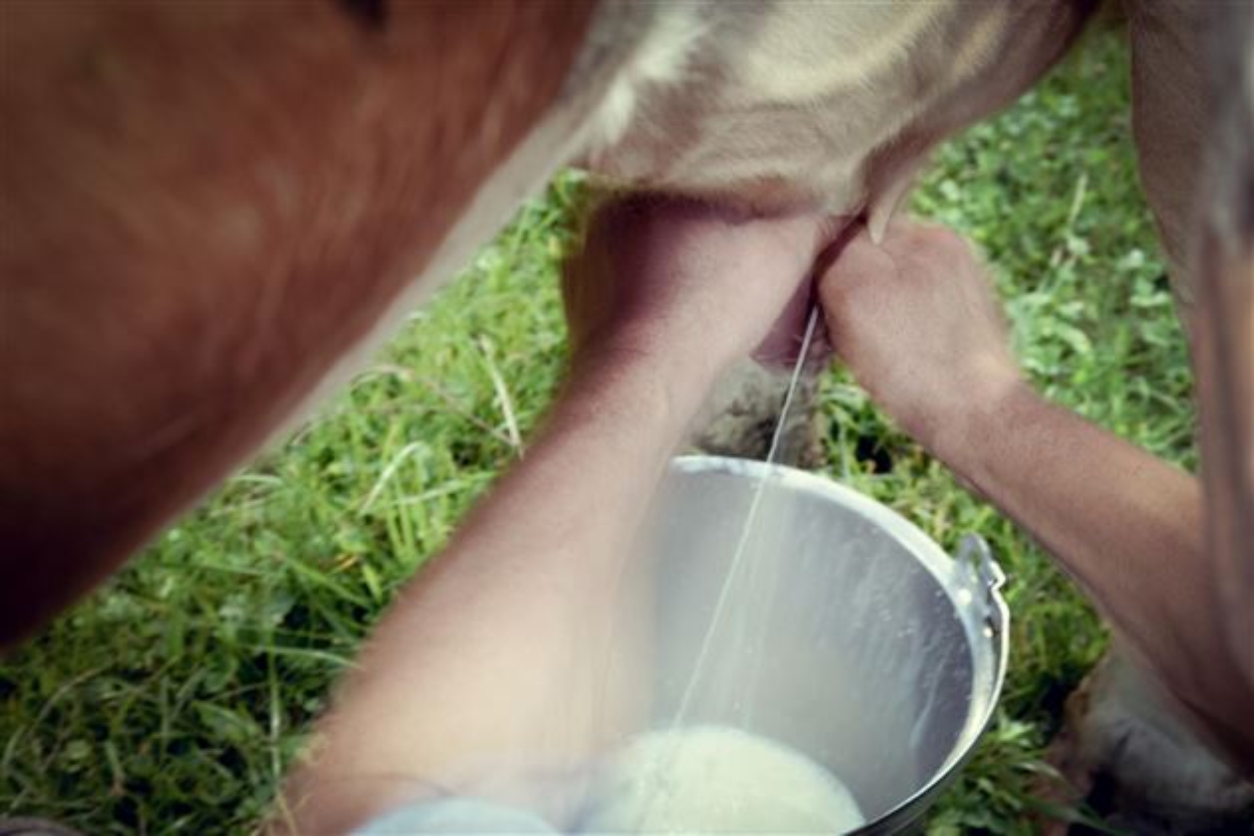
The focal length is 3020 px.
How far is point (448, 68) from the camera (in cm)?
108.7
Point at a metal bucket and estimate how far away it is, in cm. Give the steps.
Pixel: (821, 627)
Edges: (657, 520), (980, 731)
Size in the image = √((980 - 657)² + (731 - 520)²) = 386 px
Actual size ≈ 23.0 cm
Distance from the camera = focal length · actual size / size in the image = 3020 · 23.0 / 386 = 179.9 cm
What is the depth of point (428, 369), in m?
2.019
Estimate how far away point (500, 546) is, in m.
1.397
